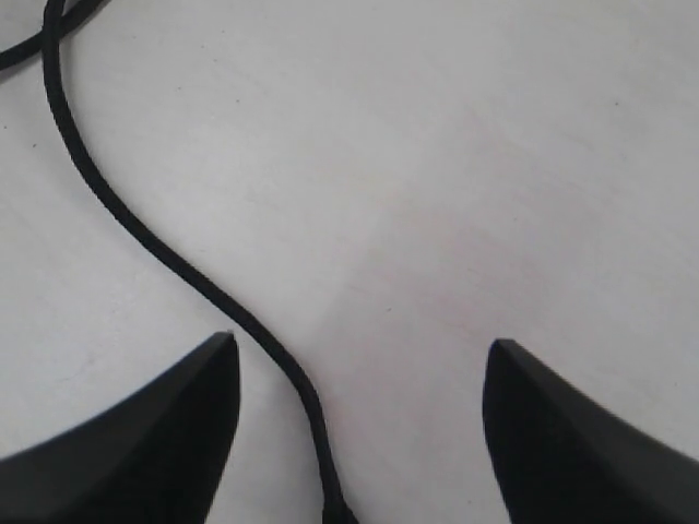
Question: What's the length of the vector from the spot at pixel <333, 270> to the spot at pixel <310, 90> (mm)? Number only.
Answer: 83

Question: What's the length of the vector from the spot at pixel <623, 50> to the spot at pixel <311, 346> (mm)? Number only.
Answer: 211

Question: What's the length of the vector from the spot at pixel <426, 288> to the spot at pixel <405, 95> (mm)? Number only.
Answer: 91

